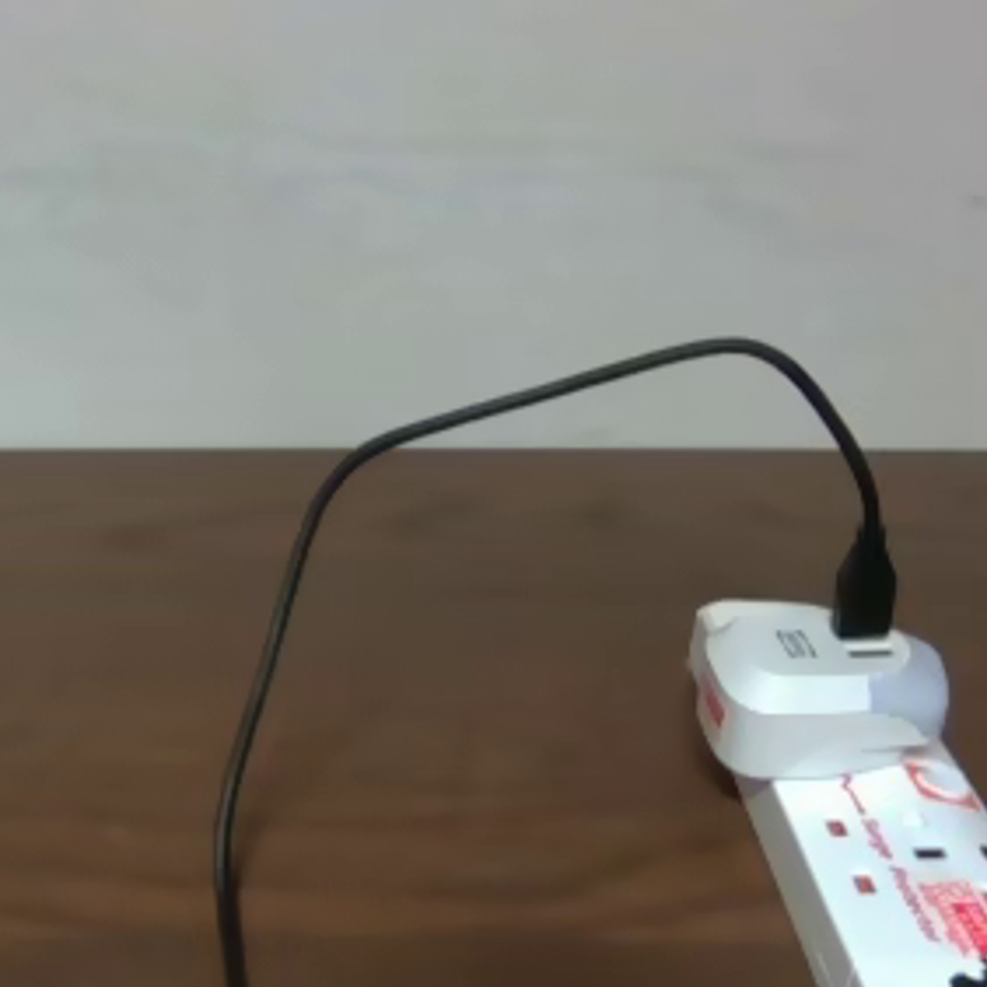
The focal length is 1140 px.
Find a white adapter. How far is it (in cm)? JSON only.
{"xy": [908, 887], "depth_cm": 30.0}
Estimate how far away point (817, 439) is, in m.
0.63
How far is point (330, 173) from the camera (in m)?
0.55
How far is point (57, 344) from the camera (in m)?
0.59
